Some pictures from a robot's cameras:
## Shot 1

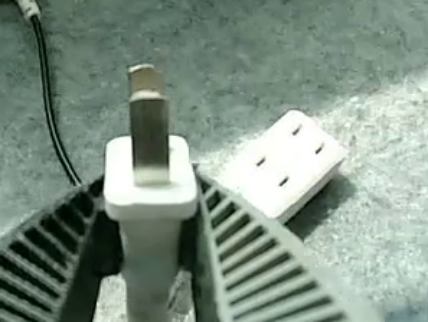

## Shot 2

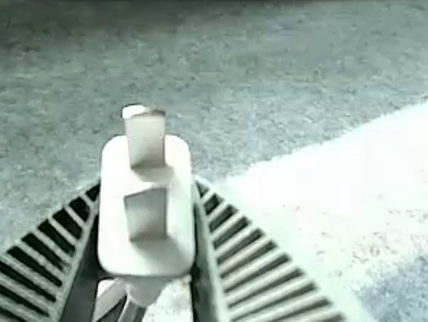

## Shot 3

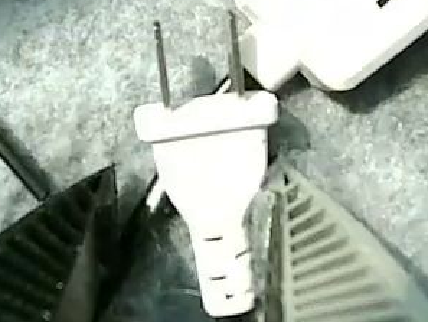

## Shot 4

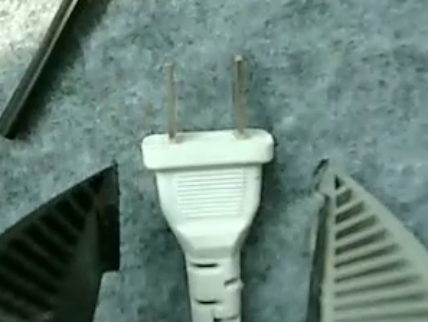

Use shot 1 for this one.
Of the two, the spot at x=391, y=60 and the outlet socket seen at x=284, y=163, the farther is the spot at x=391, y=60.
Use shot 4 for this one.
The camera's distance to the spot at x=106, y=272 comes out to 0.121 metres.
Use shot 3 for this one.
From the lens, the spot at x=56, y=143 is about 0.123 metres away.
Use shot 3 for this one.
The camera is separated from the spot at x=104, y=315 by 0.125 metres.
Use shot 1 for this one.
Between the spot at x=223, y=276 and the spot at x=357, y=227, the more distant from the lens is the spot at x=357, y=227.
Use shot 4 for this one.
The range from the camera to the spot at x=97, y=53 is 0.126 metres.
